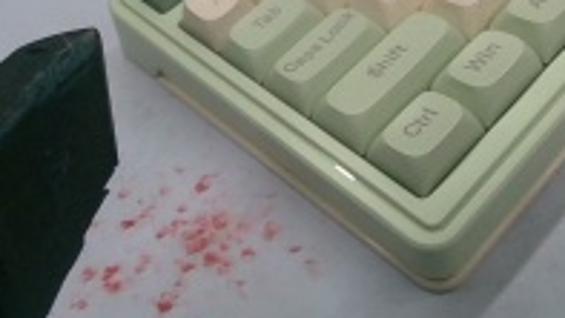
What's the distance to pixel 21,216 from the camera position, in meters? 0.078
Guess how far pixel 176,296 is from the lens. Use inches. 6.6
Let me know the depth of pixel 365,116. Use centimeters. 14.6
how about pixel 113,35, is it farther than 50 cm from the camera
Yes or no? no
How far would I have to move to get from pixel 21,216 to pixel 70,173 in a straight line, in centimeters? 1.3
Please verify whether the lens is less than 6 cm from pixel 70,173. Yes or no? no
